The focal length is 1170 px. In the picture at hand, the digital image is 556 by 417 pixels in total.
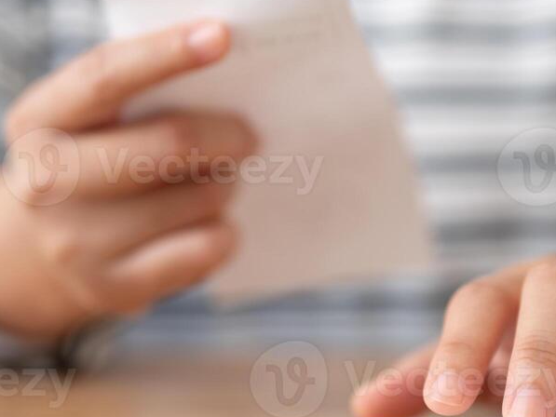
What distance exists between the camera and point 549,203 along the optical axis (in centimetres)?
110

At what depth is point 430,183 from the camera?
1.10 metres

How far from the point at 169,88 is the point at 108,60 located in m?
0.04

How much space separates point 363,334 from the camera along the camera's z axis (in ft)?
3.71

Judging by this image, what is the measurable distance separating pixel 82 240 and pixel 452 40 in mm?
504

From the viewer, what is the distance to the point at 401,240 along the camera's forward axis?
2.44 feet

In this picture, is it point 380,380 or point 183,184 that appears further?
point 183,184

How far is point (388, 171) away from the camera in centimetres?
72

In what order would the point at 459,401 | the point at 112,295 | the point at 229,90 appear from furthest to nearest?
the point at 112,295, the point at 229,90, the point at 459,401

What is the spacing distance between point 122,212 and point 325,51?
193 millimetres

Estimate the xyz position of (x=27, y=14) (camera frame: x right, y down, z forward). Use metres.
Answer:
(-0.25, -0.19, 1.18)

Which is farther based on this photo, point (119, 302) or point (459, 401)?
point (119, 302)

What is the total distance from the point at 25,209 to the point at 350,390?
0.79 ft

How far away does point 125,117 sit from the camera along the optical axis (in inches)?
27.5

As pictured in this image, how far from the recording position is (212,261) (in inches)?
28.6

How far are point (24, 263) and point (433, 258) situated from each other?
17.6 inches

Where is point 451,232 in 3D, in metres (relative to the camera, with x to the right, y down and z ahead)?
(0.16, 0.02, 1.10)

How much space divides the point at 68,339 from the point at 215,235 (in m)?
0.18

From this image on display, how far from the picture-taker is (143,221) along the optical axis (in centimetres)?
73

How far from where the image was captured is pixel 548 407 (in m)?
0.43

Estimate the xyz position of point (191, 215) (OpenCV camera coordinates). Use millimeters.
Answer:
(-53, 4, 728)

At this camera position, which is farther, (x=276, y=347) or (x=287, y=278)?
(x=276, y=347)

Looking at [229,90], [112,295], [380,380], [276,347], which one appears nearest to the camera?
[380,380]
